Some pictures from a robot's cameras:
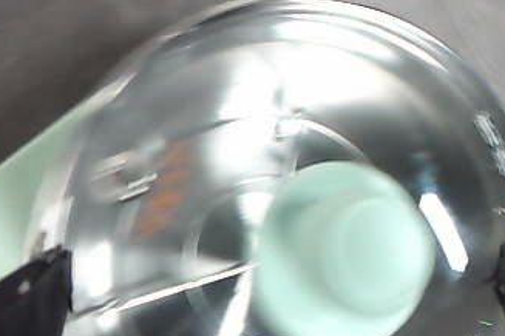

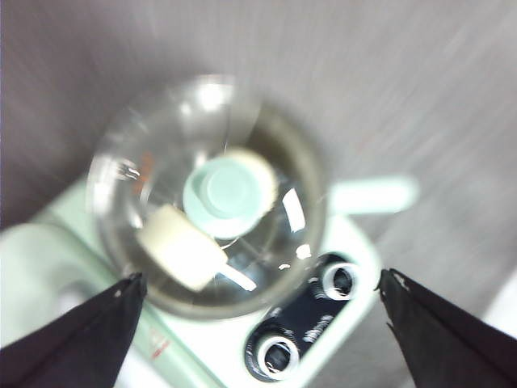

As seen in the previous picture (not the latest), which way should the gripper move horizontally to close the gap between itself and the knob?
right
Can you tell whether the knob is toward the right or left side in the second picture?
right
